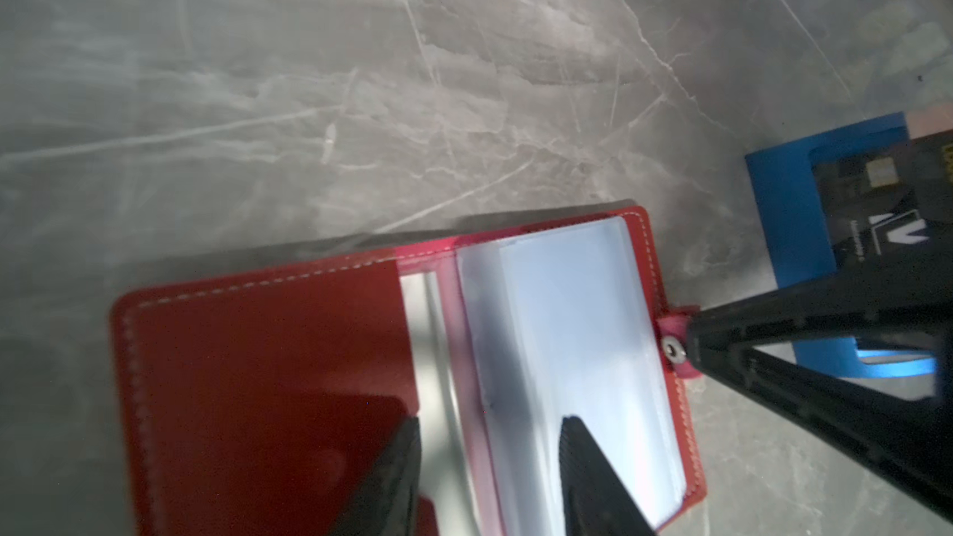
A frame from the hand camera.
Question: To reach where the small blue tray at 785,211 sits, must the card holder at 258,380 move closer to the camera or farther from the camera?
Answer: Farther

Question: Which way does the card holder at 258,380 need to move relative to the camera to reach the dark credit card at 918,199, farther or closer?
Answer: Farther

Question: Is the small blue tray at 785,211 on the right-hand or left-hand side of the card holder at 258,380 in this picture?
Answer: Right

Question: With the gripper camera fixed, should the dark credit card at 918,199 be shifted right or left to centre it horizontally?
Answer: Left

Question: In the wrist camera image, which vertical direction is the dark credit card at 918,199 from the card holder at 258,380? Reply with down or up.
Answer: Up

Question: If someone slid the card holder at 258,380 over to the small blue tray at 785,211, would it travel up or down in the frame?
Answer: Up

